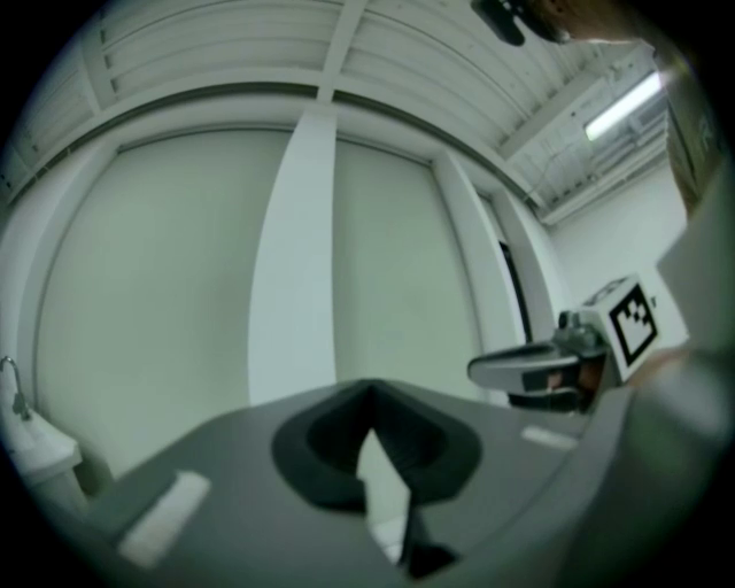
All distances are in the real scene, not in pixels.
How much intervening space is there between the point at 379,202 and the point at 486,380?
0.890 m

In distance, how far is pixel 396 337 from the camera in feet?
2.128

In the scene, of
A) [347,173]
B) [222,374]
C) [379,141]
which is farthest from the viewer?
[379,141]

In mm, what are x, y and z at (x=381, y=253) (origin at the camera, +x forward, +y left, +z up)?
(738, -56, 178)

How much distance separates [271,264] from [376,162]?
973 mm

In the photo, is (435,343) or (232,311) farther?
(435,343)

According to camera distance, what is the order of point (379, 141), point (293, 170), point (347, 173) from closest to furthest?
point (293, 170)
point (347, 173)
point (379, 141)

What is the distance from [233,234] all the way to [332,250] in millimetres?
384

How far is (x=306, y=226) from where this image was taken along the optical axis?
47.7 centimetres

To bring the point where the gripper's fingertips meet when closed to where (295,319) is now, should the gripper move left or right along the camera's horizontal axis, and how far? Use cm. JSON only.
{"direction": "left", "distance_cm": 18.5}

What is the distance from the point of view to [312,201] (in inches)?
20.15

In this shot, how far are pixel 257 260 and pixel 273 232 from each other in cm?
9.5

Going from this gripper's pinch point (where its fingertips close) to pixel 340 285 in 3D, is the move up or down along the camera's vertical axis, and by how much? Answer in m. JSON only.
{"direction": "up", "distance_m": 0.085}

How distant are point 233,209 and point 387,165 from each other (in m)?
0.926

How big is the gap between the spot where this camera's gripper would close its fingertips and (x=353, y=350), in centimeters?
49.2

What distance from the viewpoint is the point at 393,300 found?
0.690 metres

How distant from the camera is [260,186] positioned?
24.24 inches

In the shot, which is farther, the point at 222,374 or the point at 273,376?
the point at 222,374

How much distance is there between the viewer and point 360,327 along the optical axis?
61.0 cm

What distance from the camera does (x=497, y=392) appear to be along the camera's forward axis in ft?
2.256

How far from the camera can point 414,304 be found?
0.718 metres

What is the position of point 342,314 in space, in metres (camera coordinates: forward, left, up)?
(0.603, 0.093, -0.071)

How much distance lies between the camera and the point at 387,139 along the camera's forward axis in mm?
972

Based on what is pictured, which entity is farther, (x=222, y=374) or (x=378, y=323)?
(x=378, y=323)

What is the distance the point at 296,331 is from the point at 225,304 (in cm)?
30.0

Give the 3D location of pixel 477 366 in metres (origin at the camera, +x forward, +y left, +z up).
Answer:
(0.154, -0.111, -0.075)

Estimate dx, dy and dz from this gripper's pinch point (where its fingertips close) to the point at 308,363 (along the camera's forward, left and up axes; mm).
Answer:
(268, 150, -110)
